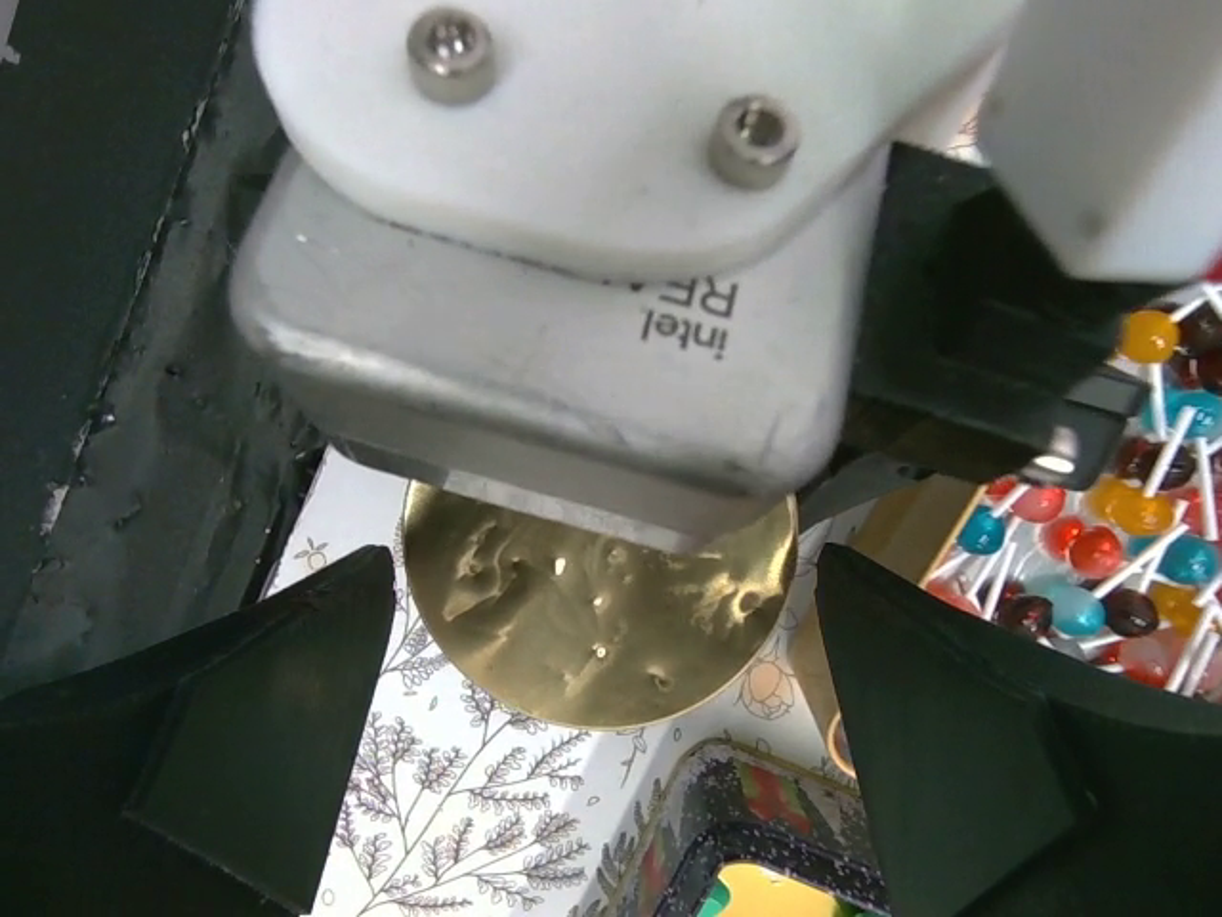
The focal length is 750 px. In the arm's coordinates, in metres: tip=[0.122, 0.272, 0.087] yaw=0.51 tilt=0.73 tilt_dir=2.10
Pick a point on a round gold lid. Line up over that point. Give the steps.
Round gold lid: at (583, 629)
Spot straight below the gripper: (612, 494)
Offset right in the picture ≈ -0.005 m
Offset up in the picture ≈ -0.017 m
Picture right, in the arm's axes = (cos(yaw), sin(yaw)) = (cos(0.51), sin(0.51)) = (0.873, 0.488)
Picture up, in the arm's axes = (-sin(yaw), cos(yaw)) = (-0.488, 0.873)
Move = offset right × picture right + offset up × picture up = -0.005 × (0.873, 0.488) + (-0.017) × (-0.488, 0.873) = (0.004, -0.017) m
Goal = tip + move = (0.122, 0.272) + (0.004, -0.017) = (0.126, 0.255) m
Distance to move = √(0.004² + (-0.017)²) = 0.017 m
Already lined up (within 0.02 m)? 0.017 < 0.02, so yes
